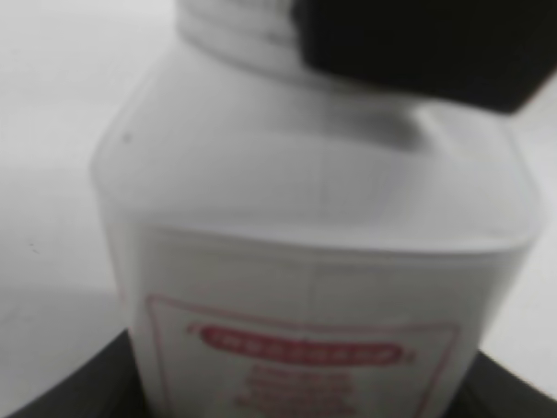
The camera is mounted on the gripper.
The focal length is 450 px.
Checking the spot at pixel column 6, row 405 against the spot at pixel column 54, row 182, the farther from the camera turns out to be the spot at pixel column 54, row 182.
Measured from the camera, the spot at pixel column 76, row 341 is 13 cm away.
The image puts the spot at pixel column 41, row 295 at a depth of 14 cm.
Measured point to point, the spot at pixel column 6, row 405 and the spot at pixel column 76, row 283 are 4 cm apart.
